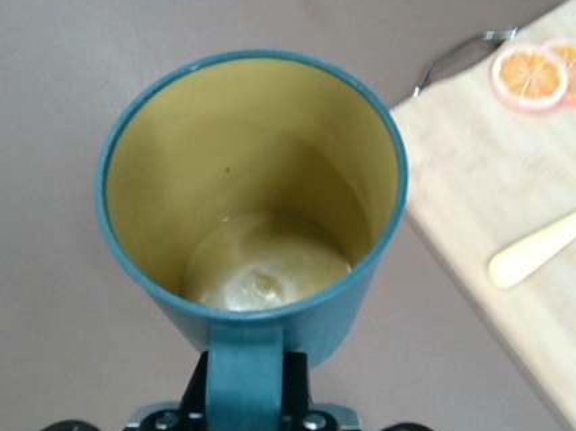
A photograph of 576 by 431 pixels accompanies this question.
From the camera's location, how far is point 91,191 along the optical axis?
402 millimetres

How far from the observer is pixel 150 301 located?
371 millimetres

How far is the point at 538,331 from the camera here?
366mm

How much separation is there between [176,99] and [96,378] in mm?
274

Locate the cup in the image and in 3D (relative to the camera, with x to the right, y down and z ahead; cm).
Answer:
(254, 200), at (-1.3, -0.6, 19.9)

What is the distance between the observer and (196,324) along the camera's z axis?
12.3 cm

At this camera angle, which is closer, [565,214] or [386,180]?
[386,180]

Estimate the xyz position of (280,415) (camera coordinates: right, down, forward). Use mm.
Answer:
(-2, 46, 121)

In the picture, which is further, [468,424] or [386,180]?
[468,424]

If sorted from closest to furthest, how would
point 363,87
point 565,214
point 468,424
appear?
point 363,87 < point 468,424 < point 565,214

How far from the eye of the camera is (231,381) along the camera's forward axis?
121mm

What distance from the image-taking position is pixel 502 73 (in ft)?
1.353

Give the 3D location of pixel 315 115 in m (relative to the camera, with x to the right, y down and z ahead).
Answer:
(0.008, -0.030, 0.155)

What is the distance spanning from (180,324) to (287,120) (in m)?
0.069

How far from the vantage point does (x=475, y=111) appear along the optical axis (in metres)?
0.406

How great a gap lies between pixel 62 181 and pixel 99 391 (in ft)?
0.509

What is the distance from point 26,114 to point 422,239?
1.052 feet

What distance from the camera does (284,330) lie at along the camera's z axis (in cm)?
12.6
